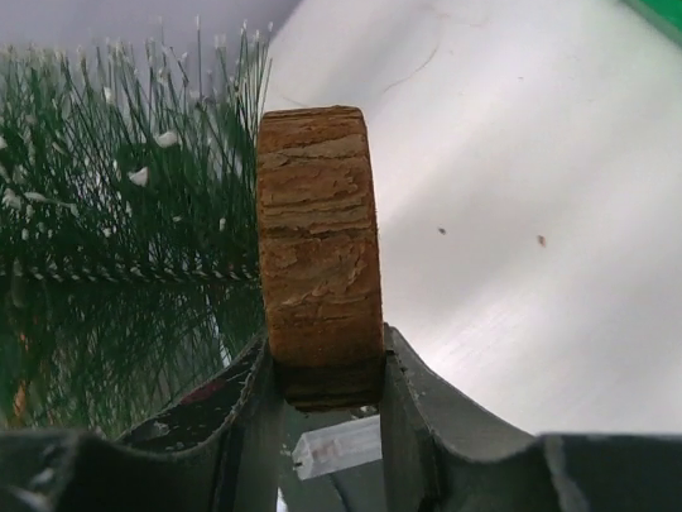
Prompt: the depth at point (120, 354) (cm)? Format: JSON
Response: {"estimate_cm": 16.2}

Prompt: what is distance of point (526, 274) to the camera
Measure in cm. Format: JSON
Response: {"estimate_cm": 34.6}

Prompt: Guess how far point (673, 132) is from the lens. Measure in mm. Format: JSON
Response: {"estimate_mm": 313}

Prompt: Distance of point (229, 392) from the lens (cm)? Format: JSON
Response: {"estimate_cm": 9.2}

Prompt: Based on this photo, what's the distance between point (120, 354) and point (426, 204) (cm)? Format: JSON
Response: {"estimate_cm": 30.9}

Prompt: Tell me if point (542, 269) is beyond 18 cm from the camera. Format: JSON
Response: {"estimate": true}

